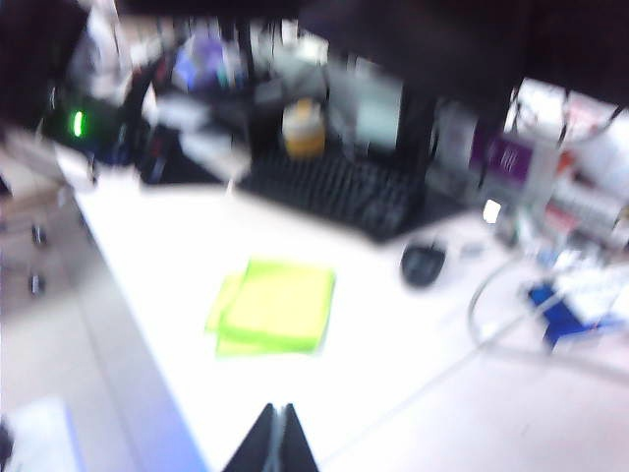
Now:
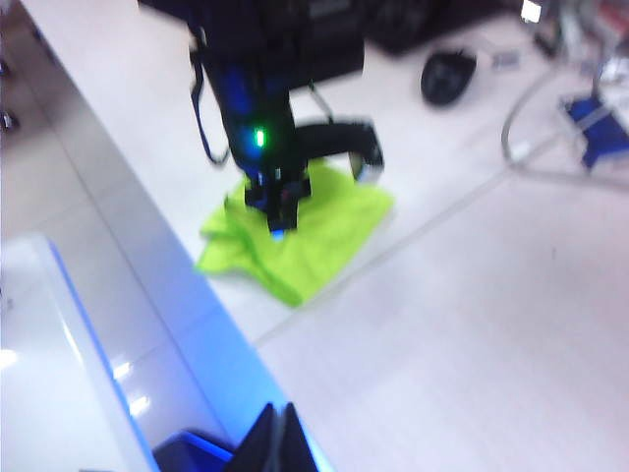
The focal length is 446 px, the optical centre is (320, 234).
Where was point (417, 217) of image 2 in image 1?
[398, 391]
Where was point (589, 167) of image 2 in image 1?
[551, 347]
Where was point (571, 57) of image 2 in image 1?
[526, 250]
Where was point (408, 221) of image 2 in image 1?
[390, 395]
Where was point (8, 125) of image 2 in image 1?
[35, 290]
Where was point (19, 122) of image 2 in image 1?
[44, 287]
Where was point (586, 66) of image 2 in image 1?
[539, 258]
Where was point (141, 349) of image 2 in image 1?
out of view
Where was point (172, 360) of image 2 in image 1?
out of view
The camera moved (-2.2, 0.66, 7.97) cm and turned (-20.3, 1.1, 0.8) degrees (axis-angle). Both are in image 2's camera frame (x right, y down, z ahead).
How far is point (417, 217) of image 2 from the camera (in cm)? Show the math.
Match in image 1: (398, 391)
Lens distortion: small
Without the rotation = (398, 391) rotated by (20.3, -1.1, -0.8) degrees = (386, 226)
Disparity in x = 386 - 417 = -31 px
Pixels from centre = 386 - 320 = 66 px
Depth = (focal length * move right - pixels from centre * move ahead) / disparity = (446 * (-2.2) - 66 * 7.97) / (-31) = (-981.2 - 526.02) / (-31) = -1507.22 / (-31) = 48.6 cm
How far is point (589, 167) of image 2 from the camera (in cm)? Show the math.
Match in image 1: (551, 347)
Lens distortion: small
Without the rotation = (551, 347) rotated by (20.3, -1.1, -0.8) degrees = (535, 183)
Disparity in x = 535 - 589 = -54 px
Pixels from centre = 535 - 320 = 215 px
Depth = (focal length * move right - pixels from centre * move ahead) / disparity = (446 * (-2.2) - 215 * 7.97) / (-54) = (-981.2 - 1713.55) / (-54) = -2694.75 / (-54) = 49.9 cm
